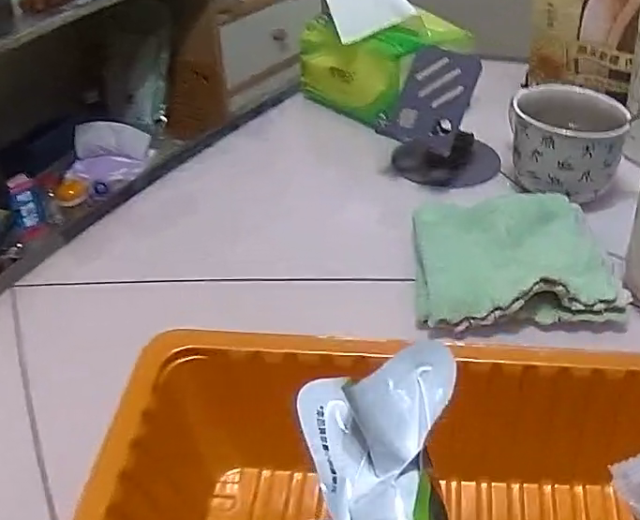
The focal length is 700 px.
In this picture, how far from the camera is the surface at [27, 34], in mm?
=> About 853 mm.
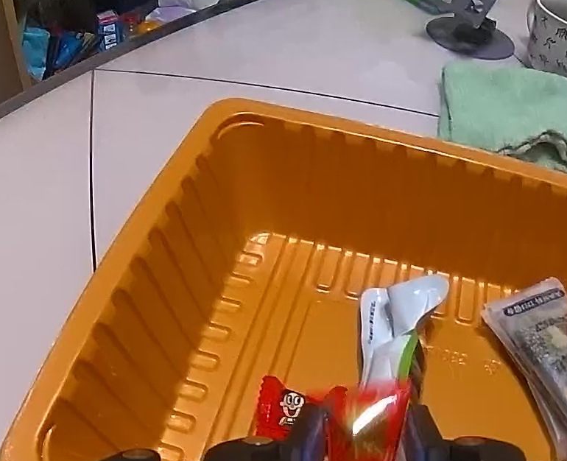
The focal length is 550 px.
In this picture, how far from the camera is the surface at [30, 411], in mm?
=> About 162 mm.
